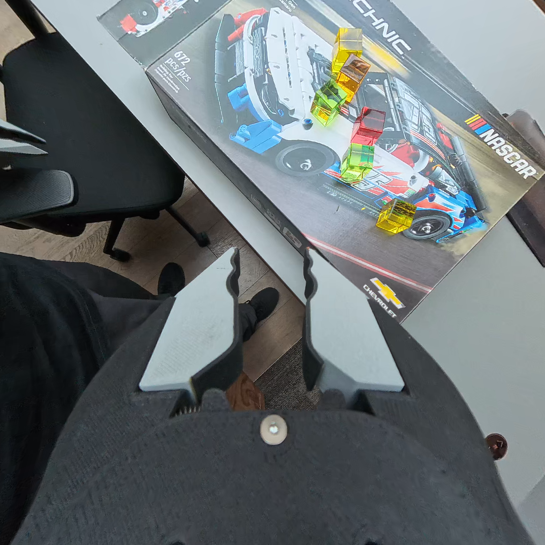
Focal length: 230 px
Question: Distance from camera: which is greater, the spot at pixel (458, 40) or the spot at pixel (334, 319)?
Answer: spot at pixel (458, 40)

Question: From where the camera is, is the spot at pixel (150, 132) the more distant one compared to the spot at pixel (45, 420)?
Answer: Yes.

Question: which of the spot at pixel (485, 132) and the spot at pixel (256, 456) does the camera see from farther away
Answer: spot at pixel (485, 132)

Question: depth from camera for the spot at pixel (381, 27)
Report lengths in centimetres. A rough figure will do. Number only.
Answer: 26

